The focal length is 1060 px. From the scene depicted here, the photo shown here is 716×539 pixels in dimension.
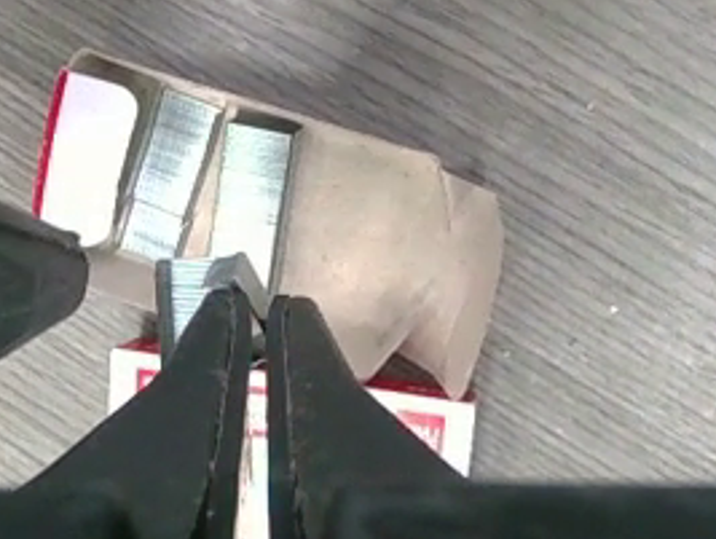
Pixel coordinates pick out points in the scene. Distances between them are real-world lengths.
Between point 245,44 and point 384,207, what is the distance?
40mm

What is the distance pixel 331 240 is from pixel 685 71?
69 mm

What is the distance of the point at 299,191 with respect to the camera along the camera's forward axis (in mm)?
195

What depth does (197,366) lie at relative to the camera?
0.362 feet

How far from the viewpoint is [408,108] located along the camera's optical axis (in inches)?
7.53

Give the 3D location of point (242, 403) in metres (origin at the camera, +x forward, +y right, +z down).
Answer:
(0.104, -0.011, 0.013)

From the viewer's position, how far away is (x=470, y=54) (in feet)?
0.61

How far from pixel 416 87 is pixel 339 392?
0.10m

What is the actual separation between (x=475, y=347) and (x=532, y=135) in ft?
0.13

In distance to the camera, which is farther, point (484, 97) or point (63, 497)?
point (484, 97)

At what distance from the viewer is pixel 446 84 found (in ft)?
0.62

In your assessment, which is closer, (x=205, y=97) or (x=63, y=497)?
(x=63, y=497)

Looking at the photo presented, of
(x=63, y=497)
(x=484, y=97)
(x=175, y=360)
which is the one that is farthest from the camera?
(x=484, y=97)

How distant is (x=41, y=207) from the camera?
20.0 cm

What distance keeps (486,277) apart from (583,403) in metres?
0.03

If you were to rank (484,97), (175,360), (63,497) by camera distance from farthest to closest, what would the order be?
(484,97)
(175,360)
(63,497)

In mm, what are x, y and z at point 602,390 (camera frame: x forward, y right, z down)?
(202, 45, 22)

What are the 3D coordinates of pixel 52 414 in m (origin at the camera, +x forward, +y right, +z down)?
(0.220, -0.064, 0.030)

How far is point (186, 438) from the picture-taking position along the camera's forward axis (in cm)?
9.1

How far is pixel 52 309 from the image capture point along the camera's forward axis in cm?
15.4

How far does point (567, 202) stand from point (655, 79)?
0.03m

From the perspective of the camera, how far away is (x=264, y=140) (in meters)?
0.19
